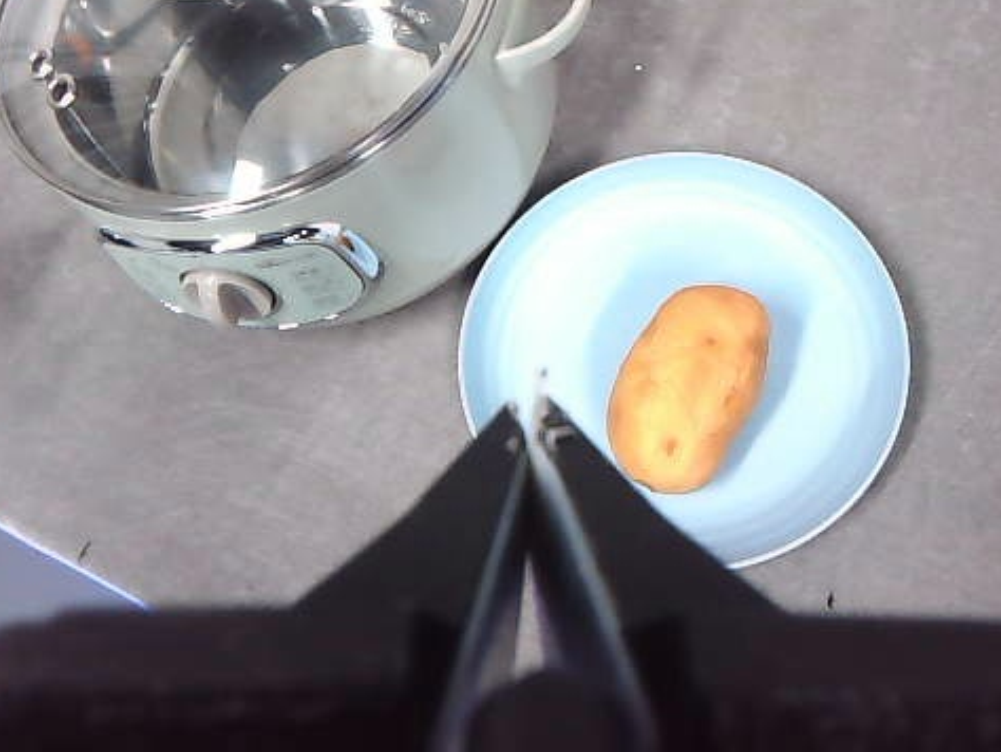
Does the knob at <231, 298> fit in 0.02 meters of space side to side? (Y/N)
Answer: N
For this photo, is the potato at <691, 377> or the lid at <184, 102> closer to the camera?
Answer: The potato
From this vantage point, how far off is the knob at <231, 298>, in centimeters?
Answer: 41.1 centimeters
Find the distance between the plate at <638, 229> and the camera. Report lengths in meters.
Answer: 0.480 meters
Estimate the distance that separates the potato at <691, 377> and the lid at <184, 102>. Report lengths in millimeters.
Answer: 309 millimeters
